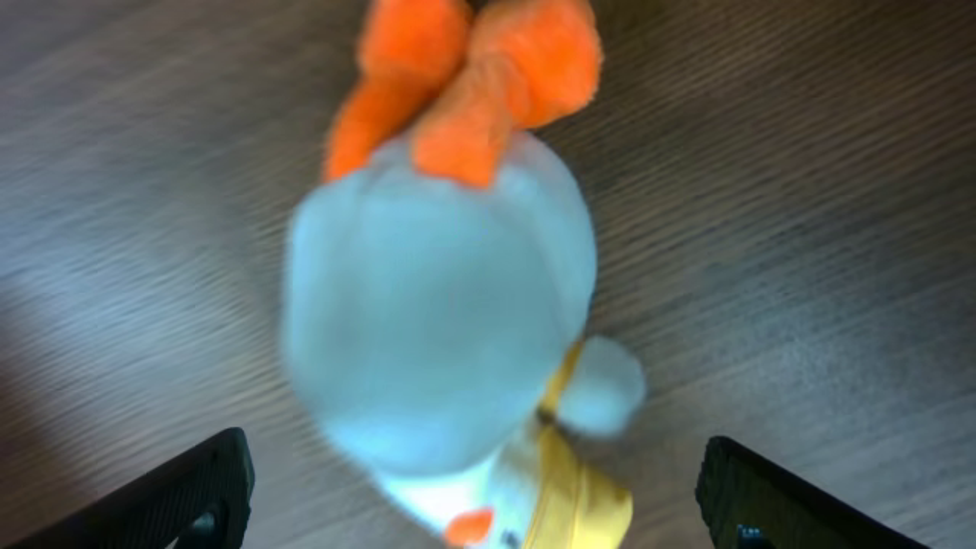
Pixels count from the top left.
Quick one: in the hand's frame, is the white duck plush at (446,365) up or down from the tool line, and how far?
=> 0.5 inches up
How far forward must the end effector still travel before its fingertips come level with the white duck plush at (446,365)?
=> 0.5 inches
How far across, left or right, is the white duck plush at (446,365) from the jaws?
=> 0.3 inches to the left
